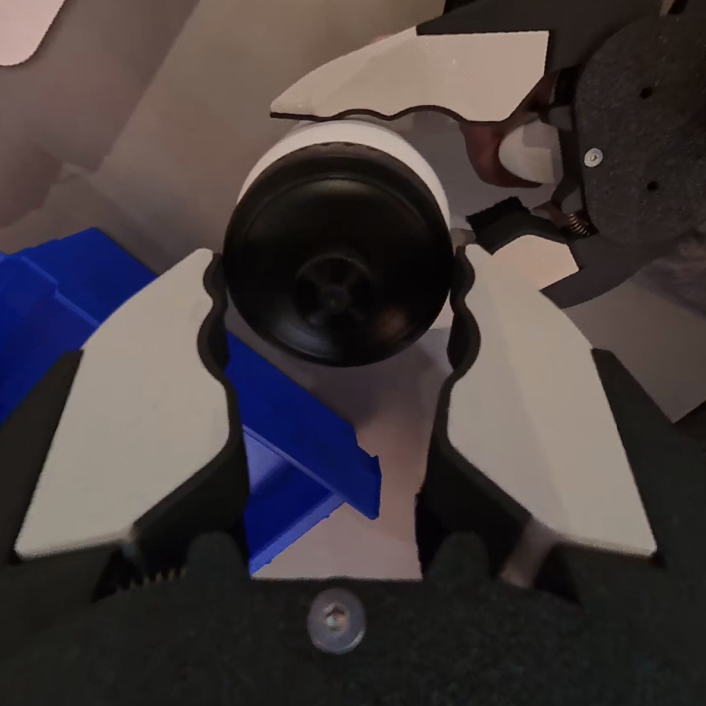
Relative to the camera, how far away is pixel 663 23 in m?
0.13

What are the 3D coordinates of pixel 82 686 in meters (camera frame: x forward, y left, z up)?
(0.049, 0.025, -0.030)

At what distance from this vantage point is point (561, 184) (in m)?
0.17

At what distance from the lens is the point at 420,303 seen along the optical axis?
0.13 metres

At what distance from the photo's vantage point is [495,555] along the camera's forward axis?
0.07 meters

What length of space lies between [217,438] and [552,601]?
48 millimetres

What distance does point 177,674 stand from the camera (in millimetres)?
50

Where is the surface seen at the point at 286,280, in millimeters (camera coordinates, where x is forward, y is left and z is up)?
(129, 18, 21)

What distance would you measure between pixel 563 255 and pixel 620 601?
138 millimetres

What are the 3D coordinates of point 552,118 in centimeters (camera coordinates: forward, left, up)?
(14.7, -6.5, 7.8)

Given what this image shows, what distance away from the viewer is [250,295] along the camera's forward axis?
0.440ft

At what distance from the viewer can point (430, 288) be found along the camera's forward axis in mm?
132

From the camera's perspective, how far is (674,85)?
0.453 ft

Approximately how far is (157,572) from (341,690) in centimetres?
3.3

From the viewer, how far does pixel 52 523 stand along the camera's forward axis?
0.212ft

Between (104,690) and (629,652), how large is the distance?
5.0 centimetres

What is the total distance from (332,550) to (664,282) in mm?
387
